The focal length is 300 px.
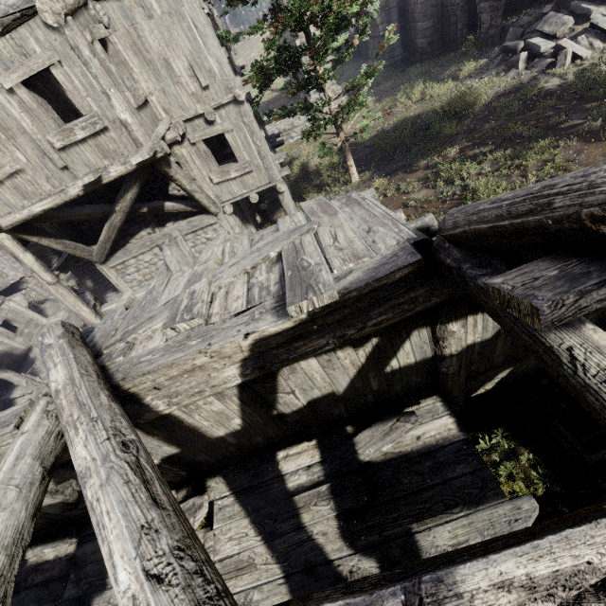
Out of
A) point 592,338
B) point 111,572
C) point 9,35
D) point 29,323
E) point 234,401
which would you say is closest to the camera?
point 111,572

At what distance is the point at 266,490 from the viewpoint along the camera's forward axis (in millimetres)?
4895

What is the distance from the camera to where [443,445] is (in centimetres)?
449

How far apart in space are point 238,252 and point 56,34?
5.86 metres

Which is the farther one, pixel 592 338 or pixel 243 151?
pixel 243 151

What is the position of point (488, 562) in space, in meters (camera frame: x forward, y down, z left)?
(1.43, 1.23, -0.87)

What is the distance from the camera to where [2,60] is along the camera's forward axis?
19.6 ft

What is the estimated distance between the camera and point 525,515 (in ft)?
12.1

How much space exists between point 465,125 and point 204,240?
35.8ft

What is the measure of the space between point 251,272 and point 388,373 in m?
2.44

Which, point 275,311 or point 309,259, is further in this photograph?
point 309,259

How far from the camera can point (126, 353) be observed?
352cm

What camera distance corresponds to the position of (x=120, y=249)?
35.8 ft

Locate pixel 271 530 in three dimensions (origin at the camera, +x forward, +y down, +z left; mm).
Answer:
(4453, 3347, 466)

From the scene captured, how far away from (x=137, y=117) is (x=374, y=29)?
21.3 metres

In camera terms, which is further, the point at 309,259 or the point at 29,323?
the point at 29,323

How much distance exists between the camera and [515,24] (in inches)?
594

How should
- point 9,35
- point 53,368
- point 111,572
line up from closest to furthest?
1. point 111,572
2. point 53,368
3. point 9,35

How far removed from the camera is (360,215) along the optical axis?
4.29 m

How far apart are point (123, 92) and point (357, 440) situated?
29.2ft

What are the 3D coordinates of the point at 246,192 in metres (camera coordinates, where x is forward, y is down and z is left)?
(10.62, -3.87, 1.98)

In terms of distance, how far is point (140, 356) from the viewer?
11.1 feet

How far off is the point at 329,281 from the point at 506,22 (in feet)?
75.2
